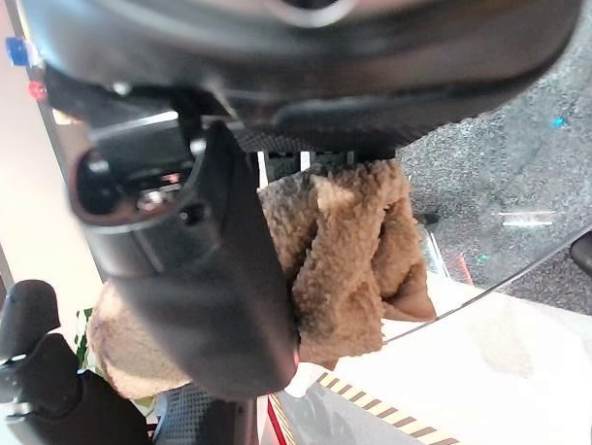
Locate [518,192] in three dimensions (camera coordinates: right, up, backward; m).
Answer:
(0.433, 0.057, -0.566)

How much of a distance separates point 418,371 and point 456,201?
1.793ft

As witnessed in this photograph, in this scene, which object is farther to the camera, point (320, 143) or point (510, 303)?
point (510, 303)

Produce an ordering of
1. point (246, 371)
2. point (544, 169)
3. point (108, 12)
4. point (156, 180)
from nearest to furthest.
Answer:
point (108, 12), point (156, 180), point (246, 371), point (544, 169)

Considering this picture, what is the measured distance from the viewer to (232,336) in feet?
0.253

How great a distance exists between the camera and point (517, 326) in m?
0.622

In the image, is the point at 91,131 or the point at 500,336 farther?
the point at 500,336

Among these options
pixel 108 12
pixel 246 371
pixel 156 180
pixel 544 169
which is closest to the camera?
pixel 108 12

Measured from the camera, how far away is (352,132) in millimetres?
69

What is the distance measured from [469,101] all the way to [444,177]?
69.9 cm

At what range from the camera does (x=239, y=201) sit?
2.71 inches

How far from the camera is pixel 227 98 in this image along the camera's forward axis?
5.6 centimetres

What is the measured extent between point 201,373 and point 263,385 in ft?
0.066

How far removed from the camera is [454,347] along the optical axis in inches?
29.73

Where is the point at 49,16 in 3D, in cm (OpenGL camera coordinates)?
(-3.4, 2.9, -4.1)

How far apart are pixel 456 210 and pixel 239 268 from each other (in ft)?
2.342

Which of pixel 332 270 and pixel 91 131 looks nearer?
pixel 91 131

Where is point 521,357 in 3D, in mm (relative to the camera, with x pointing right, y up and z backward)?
(501, -299, -631)

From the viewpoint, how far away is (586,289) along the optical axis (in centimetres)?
51.4

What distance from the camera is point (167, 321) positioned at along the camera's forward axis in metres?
0.068

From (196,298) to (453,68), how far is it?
0.067 m

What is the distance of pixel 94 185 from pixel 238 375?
6.3cm

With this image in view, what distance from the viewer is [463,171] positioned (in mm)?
639
